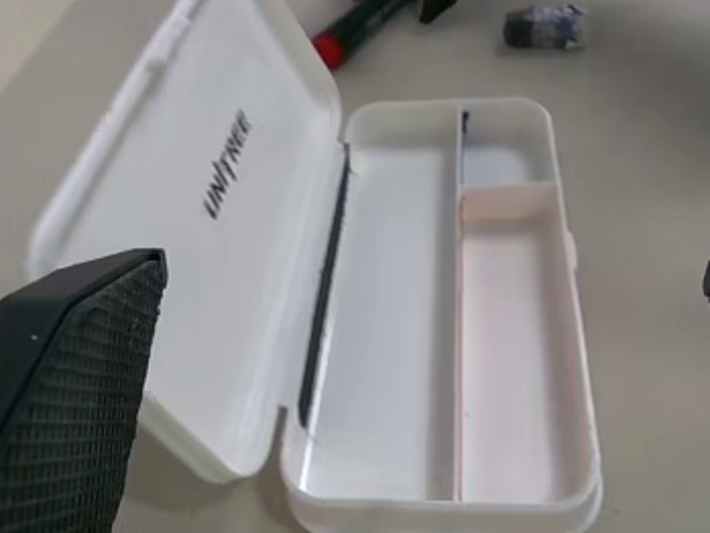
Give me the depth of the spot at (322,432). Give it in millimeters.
228mm.
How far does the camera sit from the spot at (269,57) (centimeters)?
27.8cm.
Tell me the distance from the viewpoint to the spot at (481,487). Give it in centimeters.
20.9cm.
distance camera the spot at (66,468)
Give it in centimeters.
7.3cm.
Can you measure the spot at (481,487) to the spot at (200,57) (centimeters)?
14.5cm.
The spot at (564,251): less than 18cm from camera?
No.
